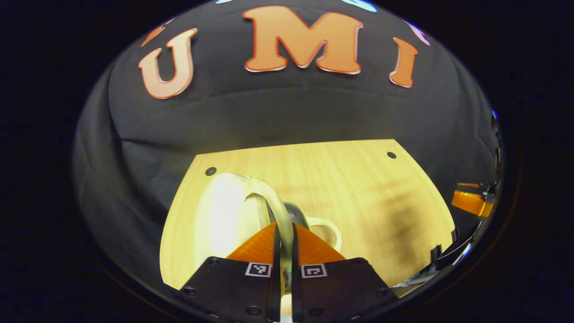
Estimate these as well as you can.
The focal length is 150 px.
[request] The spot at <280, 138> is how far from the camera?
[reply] 57.9 cm
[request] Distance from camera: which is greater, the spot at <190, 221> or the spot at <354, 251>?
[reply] the spot at <190, 221>
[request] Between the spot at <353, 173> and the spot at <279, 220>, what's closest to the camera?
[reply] the spot at <279, 220>
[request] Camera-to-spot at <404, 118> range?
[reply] 51.8 cm
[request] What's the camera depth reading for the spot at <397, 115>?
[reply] 50.6 cm
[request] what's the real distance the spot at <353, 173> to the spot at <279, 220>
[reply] 43.7 cm
